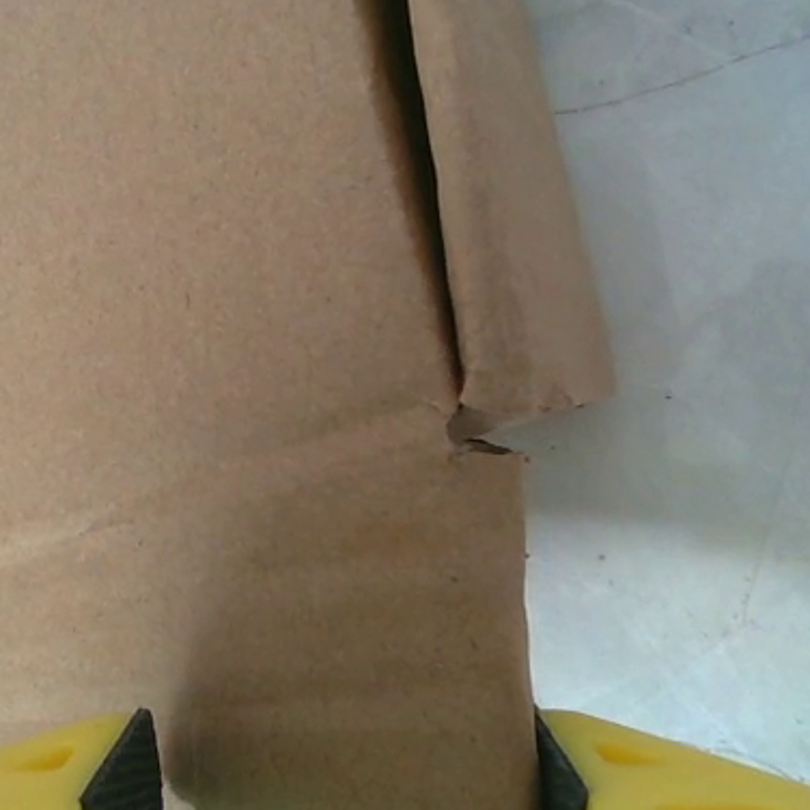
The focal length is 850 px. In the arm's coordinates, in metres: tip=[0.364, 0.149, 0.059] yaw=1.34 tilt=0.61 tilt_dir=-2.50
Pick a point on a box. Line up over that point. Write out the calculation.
Box: pixel (70, 306)
Where the gripper would land: (336, 752)
Error right in the image ≈ -0.043 m
Error up in the image ≈ 0.052 m
Image right, in the arm's axes = (cos(yaw), sin(yaw)) = (cos(1.34), sin(1.34)) = (0.229, 0.973)
Image up, in the arm's axes = (-sin(yaw), cos(yaw)) = (-0.973, 0.229)
Move = error right × image right + error up × image up = -0.043 × (0.229, 0.973) + 0.052 × (-0.973, 0.229) = (-0.060, -0.030) m
Target = tip + move = (0.364, 0.149) + (-0.060, -0.030) = (0.304, 0.119) m
Distance to move = √((-0.060)² + (-0.030)²) = 0.067 m
Already lined up (within 0.02 m)? 0.067 ≥ 0.02, so no
